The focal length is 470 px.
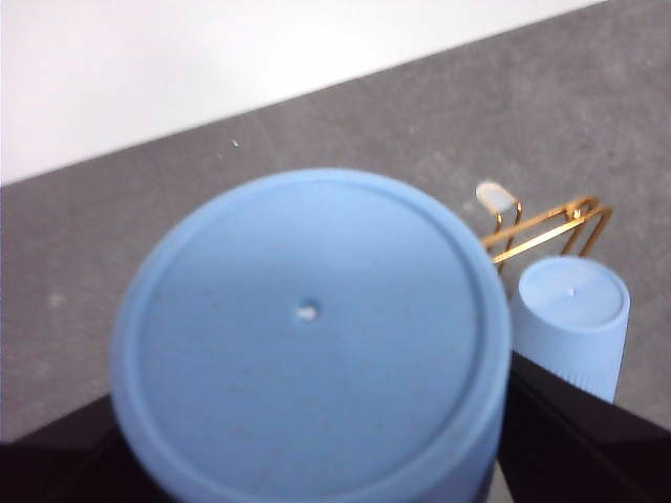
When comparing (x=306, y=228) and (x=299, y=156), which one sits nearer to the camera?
(x=306, y=228)

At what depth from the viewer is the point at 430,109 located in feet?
2.029

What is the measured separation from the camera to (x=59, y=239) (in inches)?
19.95

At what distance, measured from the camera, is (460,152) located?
56.5cm

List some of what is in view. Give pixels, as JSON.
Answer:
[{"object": "rack", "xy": [546, 227]}]

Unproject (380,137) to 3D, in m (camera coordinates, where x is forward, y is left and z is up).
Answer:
(0.587, -0.045, 0.141)

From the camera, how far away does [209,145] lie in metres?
0.593

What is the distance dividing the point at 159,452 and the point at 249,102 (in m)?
0.615

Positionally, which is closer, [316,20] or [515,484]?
[515,484]

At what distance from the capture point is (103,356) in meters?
0.419

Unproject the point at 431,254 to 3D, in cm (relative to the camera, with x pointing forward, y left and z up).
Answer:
(7.3, -1.3, 0.0)

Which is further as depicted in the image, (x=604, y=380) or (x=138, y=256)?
(x=138, y=256)

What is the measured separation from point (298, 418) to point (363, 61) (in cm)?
66.0

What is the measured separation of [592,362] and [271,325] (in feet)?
0.831

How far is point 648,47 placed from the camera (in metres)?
0.687

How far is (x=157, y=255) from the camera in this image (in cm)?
7.5

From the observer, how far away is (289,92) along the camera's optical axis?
0.638m

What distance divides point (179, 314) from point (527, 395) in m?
0.054
